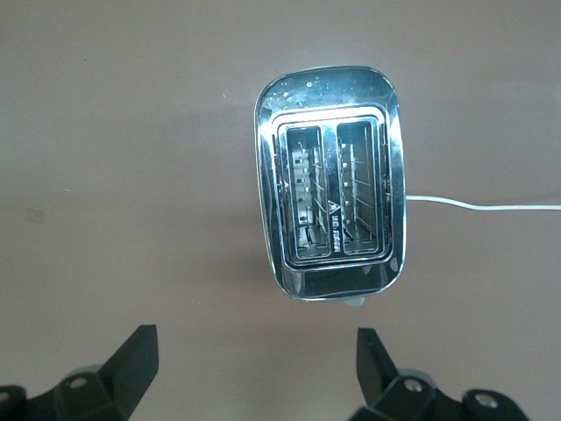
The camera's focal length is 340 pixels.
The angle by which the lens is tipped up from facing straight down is 9°.
